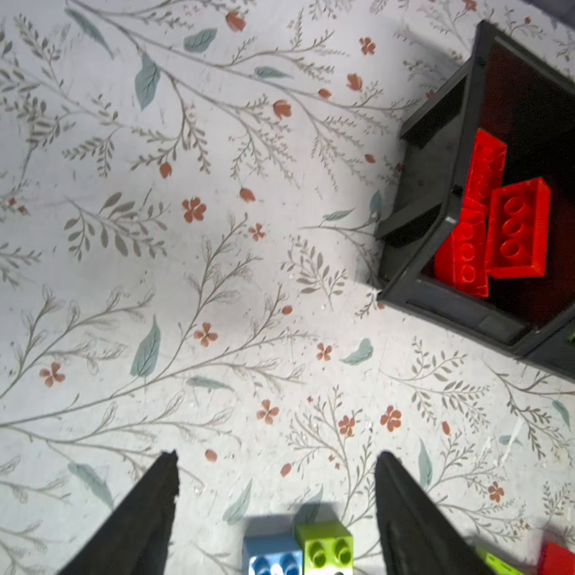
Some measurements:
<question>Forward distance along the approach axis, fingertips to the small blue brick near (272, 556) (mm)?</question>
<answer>35 millimetres.</answer>
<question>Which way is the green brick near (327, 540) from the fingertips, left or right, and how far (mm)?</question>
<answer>Right by 31 millimetres.</answer>
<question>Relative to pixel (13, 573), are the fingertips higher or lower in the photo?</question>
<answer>Higher.</answer>
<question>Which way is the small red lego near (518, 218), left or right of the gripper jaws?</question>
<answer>Right.</answer>
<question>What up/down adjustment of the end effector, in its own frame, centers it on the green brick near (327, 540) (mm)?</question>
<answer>Down by 122 millimetres.</answer>
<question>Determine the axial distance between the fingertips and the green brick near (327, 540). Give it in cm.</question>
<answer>4.4 centimetres.</answer>
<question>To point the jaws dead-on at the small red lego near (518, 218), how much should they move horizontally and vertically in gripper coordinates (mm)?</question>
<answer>Right by 179 millimetres, up by 23 millimetres.</answer>
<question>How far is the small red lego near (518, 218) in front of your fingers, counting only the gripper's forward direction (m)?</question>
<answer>0.168 metres.</answer>
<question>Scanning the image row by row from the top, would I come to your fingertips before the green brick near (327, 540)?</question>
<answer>Yes.</answer>
